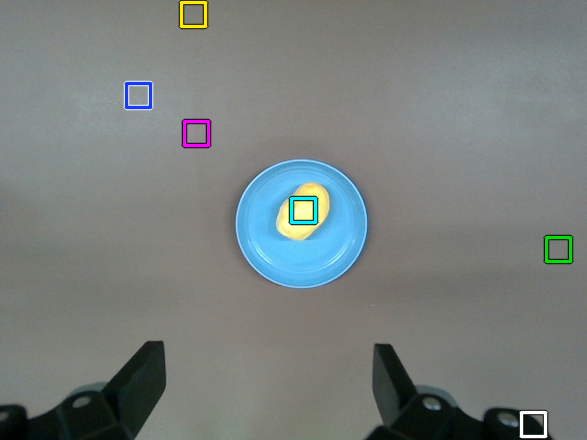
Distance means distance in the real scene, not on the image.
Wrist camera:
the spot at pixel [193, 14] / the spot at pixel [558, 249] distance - 67.4 centimeters.
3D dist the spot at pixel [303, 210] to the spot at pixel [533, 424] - 42.5 centimeters.
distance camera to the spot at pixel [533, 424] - 9.4 centimeters.
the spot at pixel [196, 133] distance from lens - 54.0 centimeters.
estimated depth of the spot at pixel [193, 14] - 51.0 centimeters.
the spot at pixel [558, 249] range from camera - 57.1 centimeters.
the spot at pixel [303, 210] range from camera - 51.0 centimeters.
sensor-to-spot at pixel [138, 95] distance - 53.1 centimeters.
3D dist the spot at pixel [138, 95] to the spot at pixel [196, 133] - 10.3 centimeters.
